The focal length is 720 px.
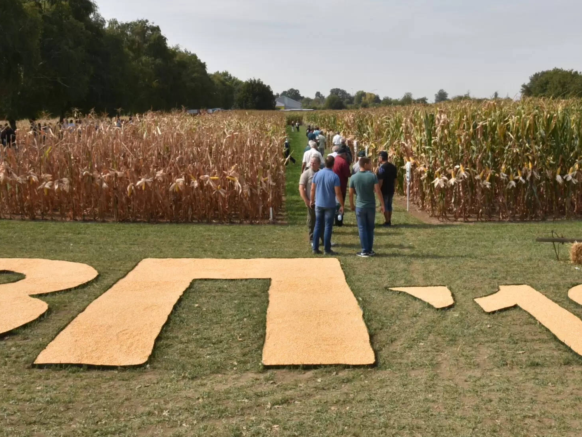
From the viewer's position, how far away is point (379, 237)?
14199 millimetres

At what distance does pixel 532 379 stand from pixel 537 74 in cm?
4551

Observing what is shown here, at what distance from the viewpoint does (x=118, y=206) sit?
16.4 m

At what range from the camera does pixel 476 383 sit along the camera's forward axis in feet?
21.4

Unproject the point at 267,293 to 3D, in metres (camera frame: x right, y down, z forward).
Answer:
(-0.30, 0.97, 9.56)

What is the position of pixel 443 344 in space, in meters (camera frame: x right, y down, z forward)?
(1.61, 1.32, 7.61)

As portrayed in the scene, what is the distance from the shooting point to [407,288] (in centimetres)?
969

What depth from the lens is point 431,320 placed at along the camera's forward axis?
8353 millimetres

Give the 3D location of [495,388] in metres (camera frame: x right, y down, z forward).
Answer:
(1.82, 1.50, 6.40)

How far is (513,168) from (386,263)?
20.8ft

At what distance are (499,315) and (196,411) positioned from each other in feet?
13.6

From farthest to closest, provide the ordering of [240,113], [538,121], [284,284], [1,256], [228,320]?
[240,113]
[538,121]
[1,256]
[284,284]
[228,320]

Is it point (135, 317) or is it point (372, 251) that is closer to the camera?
point (135, 317)

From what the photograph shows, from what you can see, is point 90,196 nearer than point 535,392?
No

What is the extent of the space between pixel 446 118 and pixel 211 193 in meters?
5.82

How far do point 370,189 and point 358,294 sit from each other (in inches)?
109

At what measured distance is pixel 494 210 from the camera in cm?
1705

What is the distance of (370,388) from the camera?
6.44 metres

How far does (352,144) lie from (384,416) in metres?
23.5

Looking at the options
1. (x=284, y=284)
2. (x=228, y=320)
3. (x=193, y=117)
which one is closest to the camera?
(x=228, y=320)

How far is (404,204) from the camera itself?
20.0m

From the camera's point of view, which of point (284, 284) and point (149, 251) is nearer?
point (284, 284)

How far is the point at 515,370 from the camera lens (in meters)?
6.87
